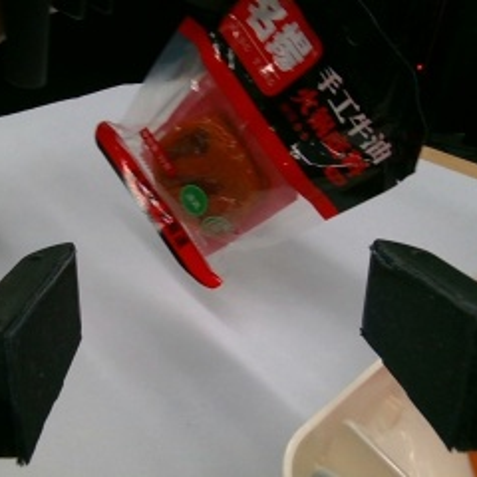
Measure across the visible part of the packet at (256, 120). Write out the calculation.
Actual size ≈ 13.5 cm
Opposite edges: (131, 192), (390, 44)
Size in pixels = √((390 − 131)² + (192 − 44)²) = 298 px
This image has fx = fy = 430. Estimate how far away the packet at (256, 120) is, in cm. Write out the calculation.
Depth = focal length × actual size / size in pixels = 430 × 13.5 / 298 = 19.5 cm
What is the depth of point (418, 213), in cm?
36.5
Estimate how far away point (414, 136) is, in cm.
16.7
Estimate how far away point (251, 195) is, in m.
0.206
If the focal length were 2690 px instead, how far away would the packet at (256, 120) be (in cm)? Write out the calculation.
Depth = focal length × actual size / size in pixels = 2690 × 13.5 / 298 = 121.9 cm
